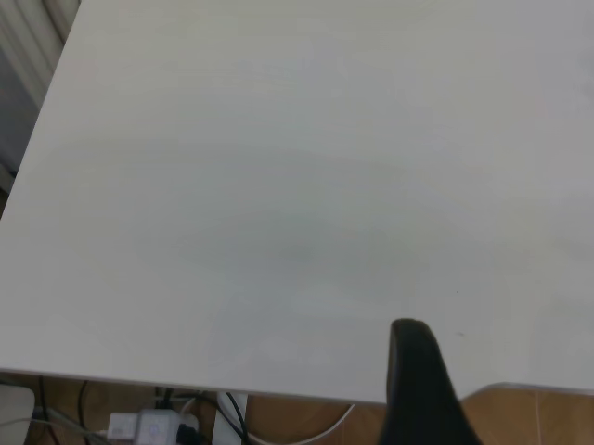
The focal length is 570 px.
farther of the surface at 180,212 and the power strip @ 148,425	The power strip @ 148,425
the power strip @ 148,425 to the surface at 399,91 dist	1.066 meters
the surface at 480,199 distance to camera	0.535 meters
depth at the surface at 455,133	0.569 meters
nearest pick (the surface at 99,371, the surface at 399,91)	The surface at 99,371
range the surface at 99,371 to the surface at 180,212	0.155 meters
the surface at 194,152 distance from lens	0.560 meters
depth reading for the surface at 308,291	0.494 meters
